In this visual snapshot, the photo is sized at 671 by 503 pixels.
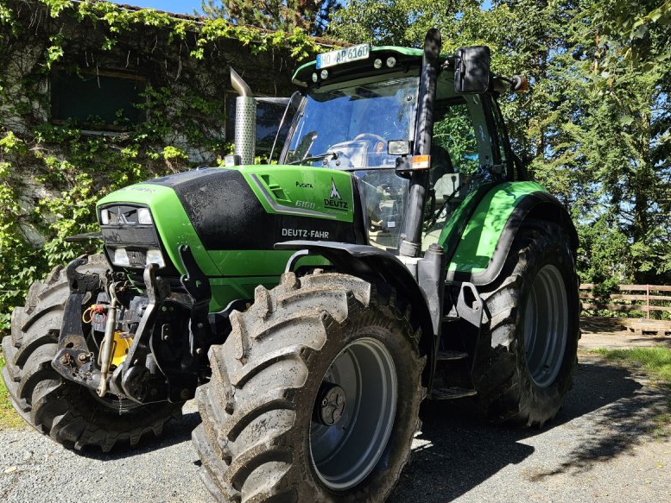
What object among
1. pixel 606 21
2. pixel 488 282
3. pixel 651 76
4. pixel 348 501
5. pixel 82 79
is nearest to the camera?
pixel 348 501

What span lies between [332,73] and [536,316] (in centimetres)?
258

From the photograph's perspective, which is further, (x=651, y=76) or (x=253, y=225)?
(x=651, y=76)

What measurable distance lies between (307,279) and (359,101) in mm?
1829

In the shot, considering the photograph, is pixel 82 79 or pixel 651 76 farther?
pixel 651 76

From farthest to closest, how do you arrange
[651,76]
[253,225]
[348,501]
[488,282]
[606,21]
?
[651,76] > [606,21] > [488,282] > [253,225] > [348,501]

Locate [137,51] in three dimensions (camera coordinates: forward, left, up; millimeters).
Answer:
(9085, 3081, 3122)

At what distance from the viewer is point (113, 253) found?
3407 mm

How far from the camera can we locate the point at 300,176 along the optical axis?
3.47m

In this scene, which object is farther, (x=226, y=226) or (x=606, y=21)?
(x=606, y=21)

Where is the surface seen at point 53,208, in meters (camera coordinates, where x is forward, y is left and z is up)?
(8.49, 4.10, 0.63)

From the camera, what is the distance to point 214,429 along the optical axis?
7.93 feet

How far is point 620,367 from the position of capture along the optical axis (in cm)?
682

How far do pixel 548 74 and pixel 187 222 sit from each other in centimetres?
1494

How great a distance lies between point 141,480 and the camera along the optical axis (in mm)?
3422

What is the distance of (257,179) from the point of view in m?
3.29

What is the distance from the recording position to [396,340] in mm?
3005

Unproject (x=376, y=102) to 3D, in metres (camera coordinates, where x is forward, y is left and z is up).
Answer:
(4.06, -0.28, 1.04)

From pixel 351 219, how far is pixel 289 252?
0.50 m

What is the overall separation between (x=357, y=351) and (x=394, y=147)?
1417mm

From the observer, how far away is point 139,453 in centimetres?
386

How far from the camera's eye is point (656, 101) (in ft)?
43.9

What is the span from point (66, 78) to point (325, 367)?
7992 mm
